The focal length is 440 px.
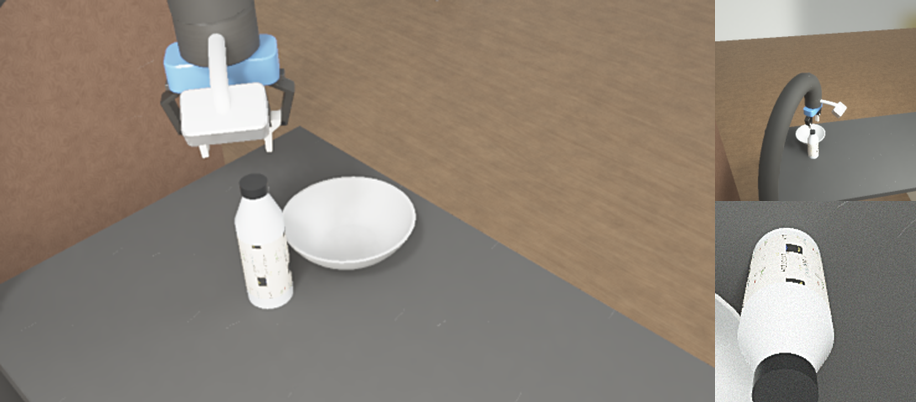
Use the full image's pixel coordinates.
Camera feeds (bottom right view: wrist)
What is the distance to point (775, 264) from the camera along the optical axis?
10.38 inches

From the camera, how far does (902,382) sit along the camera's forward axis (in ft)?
1.294

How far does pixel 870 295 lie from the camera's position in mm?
354

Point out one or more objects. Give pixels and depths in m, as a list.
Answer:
- bottle [786,324]: 0.213 m

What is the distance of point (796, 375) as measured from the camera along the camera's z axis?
0.616 feet

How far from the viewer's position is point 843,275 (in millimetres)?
345

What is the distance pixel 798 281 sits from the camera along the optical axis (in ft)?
0.797
